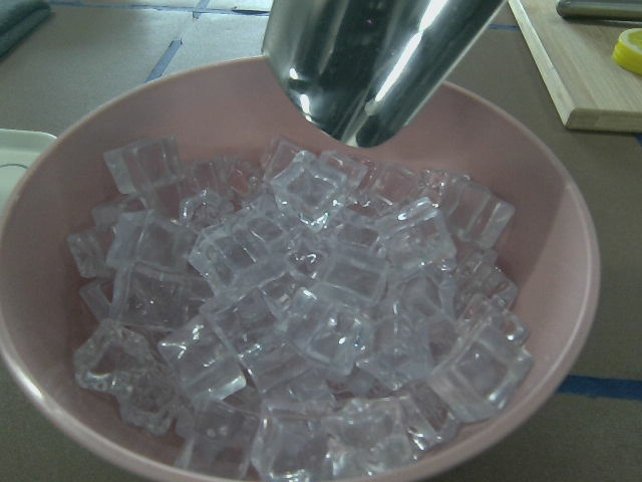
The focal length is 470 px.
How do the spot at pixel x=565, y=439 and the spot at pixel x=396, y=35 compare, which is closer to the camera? Weighing the spot at pixel x=565, y=439 against the spot at pixel x=396, y=35 for camera distance, the nearer is the spot at pixel x=396, y=35.
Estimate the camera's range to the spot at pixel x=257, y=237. Seen from the camera, the spot at pixel x=257, y=237 lies at a depth of 8.2 in.
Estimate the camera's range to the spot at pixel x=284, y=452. The distance between the lens and the spot at pixel x=284, y=452 is 5.7 in.
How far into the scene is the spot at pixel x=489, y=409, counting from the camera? From where the picture was taken, the spot at pixel x=489, y=409 is about 5.7 in away.
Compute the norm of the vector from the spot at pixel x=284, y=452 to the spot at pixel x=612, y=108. The direct distance between the spot at pixel x=284, y=452 and the spot at pixel x=612, y=108 works out to 13.8 in.
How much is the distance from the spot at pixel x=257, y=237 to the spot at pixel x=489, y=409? Between the spot at pixel x=257, y=237 and the spot at pixel x=489, y=409, the distance is 4.6 in.
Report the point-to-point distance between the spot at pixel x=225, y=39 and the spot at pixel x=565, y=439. The spot at pixel x=565, y=439 lies at a distance from the spot at pixel x=225, y=39 of about 16.9 in.
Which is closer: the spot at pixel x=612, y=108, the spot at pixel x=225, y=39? From the camera's viewpoint, the closer of the spot at pixel x=612, y=108 and the spot at pixel x=225, y=39 is the spot at pixel x=612, y=108.
